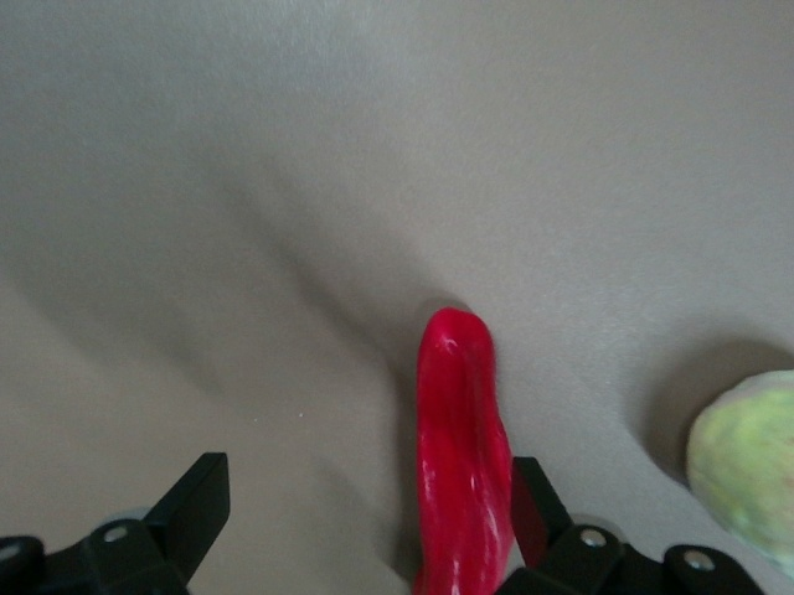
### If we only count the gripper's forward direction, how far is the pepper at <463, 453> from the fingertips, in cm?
1.5 centimetres.

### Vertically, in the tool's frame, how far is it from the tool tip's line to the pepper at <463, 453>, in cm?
Up by 0.5 centimetres.

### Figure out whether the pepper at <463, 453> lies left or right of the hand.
Right.

